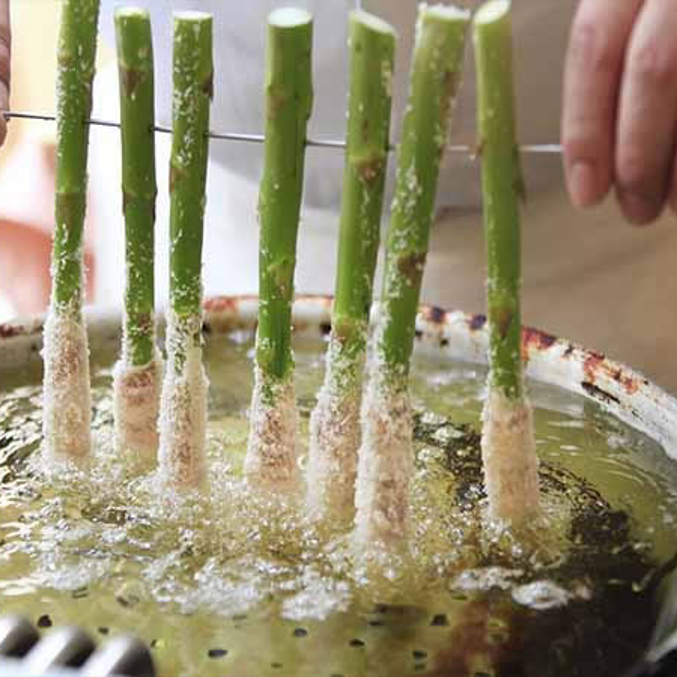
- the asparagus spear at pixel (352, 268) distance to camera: 52.5 cm
